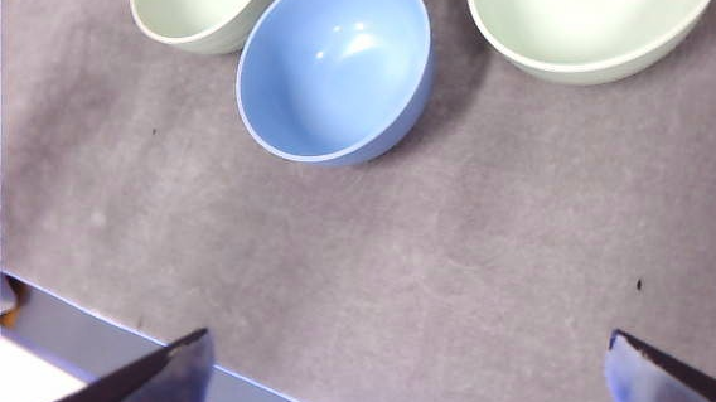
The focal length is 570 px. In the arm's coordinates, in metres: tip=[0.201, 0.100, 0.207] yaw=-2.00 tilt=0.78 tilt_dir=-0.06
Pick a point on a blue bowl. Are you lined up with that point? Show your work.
Blue bowl: at (337, 63)
Going straight down, the gripper lands at: (533, 399)
Error right in the image: about -0.126 m
Error up in the image: about 0.236 m
Image right, in the arm's axes = (cos(yaw), sin(yaw)) = (cos(-2.00), sin(-2.00)) = (-0.416, -0.909)
Image up, in the arm's axes = (-sin(yaw), cos(yaw)) = (0.909, -0.416)
Move = error right * image right + error up * image up = -0.126 * (-0.416, -0.909) + 0.236 * (0.909, -0.416) = (0.267, 0.016) m
Target = tip + move = (0.201, 0.100) + (0.267, 0.016) = (0.468, 0.116) m
Length of the move = sqrt(0.267^2 + 0.016^2) = 0.267 m
Lined up (within 0.02 m)? 0.267 >= 0.02, so no
